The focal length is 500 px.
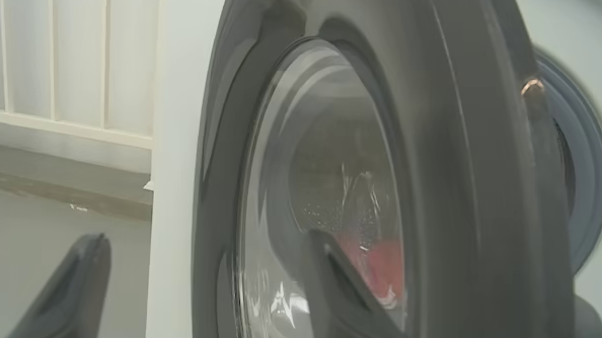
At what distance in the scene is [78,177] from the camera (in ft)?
4.82

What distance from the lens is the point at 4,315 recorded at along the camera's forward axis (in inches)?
35.97

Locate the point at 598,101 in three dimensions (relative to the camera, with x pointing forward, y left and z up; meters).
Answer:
(0.485, -0.259, 0.060)

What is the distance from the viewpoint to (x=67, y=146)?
1539 millimetres

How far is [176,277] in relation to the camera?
581 mm

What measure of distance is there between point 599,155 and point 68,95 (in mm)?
1311

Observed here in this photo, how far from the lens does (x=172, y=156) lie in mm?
544

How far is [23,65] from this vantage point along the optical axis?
135.1 centimetres

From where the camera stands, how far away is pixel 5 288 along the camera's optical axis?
998 mm

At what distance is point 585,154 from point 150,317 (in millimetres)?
501

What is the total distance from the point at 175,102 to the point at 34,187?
1161 millimetres

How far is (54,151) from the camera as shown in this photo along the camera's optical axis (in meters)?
1.55

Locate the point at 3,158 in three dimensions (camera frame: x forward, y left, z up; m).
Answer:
(1.507, 0.987, 0.034)

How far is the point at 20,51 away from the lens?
1330 mm

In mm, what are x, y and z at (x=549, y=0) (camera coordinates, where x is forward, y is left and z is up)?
(462, -210, 145)
